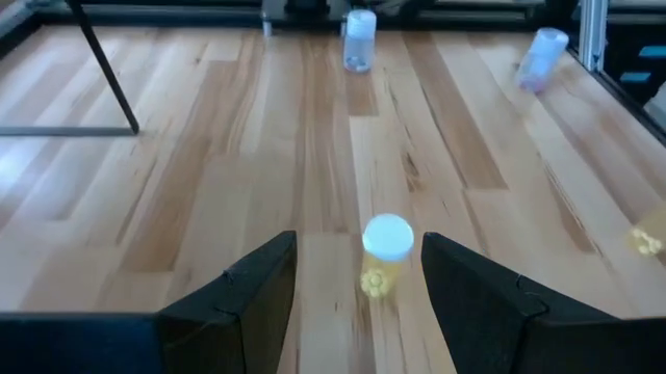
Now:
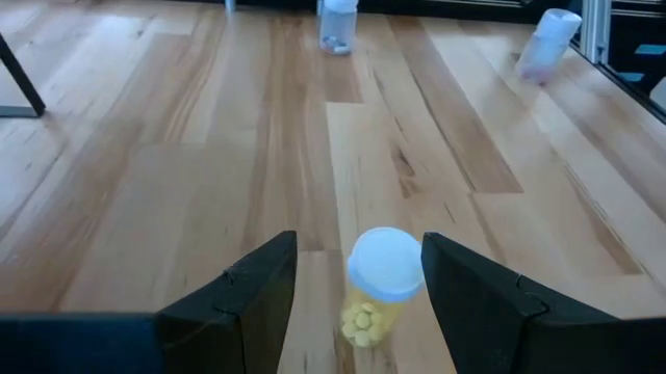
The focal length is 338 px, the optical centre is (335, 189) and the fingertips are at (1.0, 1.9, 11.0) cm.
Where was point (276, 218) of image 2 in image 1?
[312, 209]
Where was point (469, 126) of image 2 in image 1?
[468, 132]
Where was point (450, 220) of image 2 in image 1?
[444, 211]
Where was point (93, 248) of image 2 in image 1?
[187, 232]
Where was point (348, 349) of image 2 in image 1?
[365, 298]
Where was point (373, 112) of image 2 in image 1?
[387, 123]
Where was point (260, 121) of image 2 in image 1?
[297, 133]
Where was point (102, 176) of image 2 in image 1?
[186, 179]
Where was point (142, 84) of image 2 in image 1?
[205, 106]
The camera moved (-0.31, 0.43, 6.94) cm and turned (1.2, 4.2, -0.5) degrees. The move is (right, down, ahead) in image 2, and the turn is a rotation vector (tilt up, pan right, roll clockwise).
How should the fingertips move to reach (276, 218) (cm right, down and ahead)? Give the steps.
Match in image 1: (312, 209)
Lens distortion: small
Corrected for the turn = (312, 209) rotated by (-1.2, -4.2, 0.5) degrees = (287, 216)
Disparity in x = 287 − 276 = 11 px
Pixels from centre = 287 − 335 = -48 px
Depth = (focal length × move right − pixels from centre × move ahead) / disparity = (338 × (-0.31) − (-48) × 6.94) / 11 = (-104.78 − (-333.12)) / 11 = 228.34 / 11 = 20.8 cm
Right of the camera = (x − centre x) × depth / focal length = (276 − 335) × 20.8 / 338 = -3.6 cm
Down from the camera = (y − centre y) × depth / focal length = (218 − 189) × 20.8 / 338 = 1.8 cm
From the fingertips = (right, down, depth) − fingertips = (-3.6, 1.8, 20.8) − (1.0, 1.9, 11.0) = (-4.6, -0.1, 9.8) cm
Would closing now pinch that exact spot? no
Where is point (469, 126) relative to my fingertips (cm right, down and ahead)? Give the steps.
Match in image 1: (468, 132)
Lens distortion: small
Corrected for the turn = (468, 132) rotated by (-1.2, -4.2, 0.5) degrees = (440, 142)
Disparity in x = 440 − 469 = -29 px
Pixels from centre = 440 − 335 = 105 px
Depth = (focal length × move right − pixels from centre × move ahead) / disparity = (338 × (-0.31) − 105 × 6.94) / (-29) = (-104.78 − 728.7) / (-29) = -833.48 / (-29) = 28.7 cm
Right of the camera ≈ 11.5 cm
Down from the camera ≈ -5.5 cm
From the fingertips = (right, down, depth) − fingertips = (11.5, -5.5, 28.7) − (1.0, 1.9, 11.0) = (10.5, -7.4, 17.7) cm
Would closing now pinch that exact spot? no
